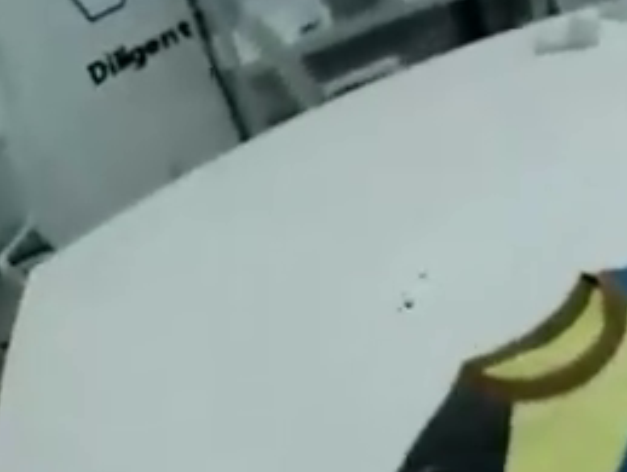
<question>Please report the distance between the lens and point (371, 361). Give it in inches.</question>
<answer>14.9 inches.</answer>
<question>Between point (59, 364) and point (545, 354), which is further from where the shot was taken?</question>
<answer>Point (59, 364).</answer>
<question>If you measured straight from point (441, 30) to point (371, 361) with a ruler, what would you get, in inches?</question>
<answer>104.8 inches.</answer>
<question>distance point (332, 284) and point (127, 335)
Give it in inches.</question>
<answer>9.9 inches.</answer>
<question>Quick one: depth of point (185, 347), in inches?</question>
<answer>19.2 inches.</answer>
